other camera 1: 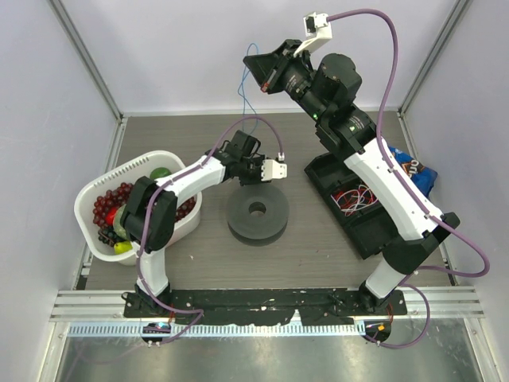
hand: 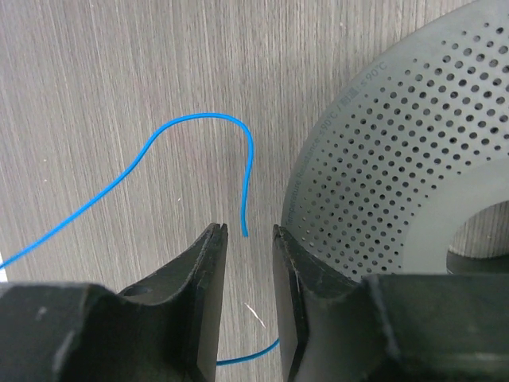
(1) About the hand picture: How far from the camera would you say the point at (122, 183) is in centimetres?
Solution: 27.0
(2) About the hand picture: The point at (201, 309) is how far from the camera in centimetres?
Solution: 7.6
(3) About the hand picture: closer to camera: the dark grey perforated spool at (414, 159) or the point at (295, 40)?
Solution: dark grey perforated spool at (414, 159)
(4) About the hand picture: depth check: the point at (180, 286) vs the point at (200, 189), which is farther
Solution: point at (200, 189)
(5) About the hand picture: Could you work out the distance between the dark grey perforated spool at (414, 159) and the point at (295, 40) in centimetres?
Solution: 11.1
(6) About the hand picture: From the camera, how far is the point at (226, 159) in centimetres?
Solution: 22.7
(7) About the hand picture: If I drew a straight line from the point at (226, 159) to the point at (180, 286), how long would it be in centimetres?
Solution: 15.8
